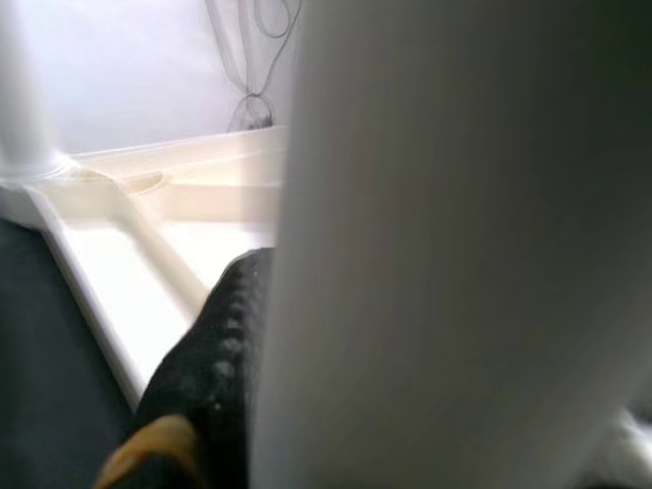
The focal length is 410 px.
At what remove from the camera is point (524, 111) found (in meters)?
0.053

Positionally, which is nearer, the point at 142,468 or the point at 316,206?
the point at 142,468

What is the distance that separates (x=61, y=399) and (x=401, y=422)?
156mm

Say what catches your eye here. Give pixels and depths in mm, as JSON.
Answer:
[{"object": "leg", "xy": [458, 245], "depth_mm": 55}]

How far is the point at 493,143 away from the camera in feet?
0.176

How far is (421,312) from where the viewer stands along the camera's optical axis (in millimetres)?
60

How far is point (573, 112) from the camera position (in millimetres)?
52

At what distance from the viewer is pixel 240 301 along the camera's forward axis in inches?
2.65

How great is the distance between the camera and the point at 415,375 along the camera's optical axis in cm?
6.2

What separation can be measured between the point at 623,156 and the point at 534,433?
4.3cm

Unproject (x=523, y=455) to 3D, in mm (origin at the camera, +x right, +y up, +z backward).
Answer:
(33, -36, -68)

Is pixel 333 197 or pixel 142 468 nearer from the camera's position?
pixel 142 468

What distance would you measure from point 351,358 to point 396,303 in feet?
0.041

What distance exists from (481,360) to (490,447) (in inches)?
0.76

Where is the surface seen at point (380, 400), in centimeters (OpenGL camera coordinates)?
(0.9, -2.6, -6.7)

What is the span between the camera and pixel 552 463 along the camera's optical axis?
6.8 centimetres

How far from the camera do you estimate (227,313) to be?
2.71 inches
